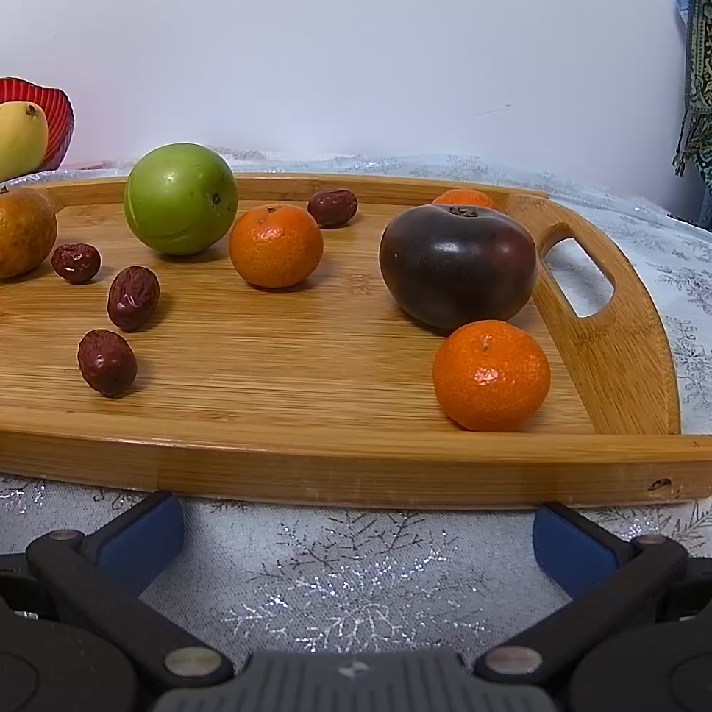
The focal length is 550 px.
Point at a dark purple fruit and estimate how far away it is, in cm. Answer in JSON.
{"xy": [454, 266], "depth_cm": 20.1}
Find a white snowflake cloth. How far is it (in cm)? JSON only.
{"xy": [465, 585], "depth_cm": 14.1}
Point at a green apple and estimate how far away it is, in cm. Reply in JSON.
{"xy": [179, 193], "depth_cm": 24.0}
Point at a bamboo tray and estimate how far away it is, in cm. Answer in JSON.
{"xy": [261, 396], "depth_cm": 18.8}
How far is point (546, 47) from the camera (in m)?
0.543
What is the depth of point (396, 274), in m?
0.215
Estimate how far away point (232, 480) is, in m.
0.150
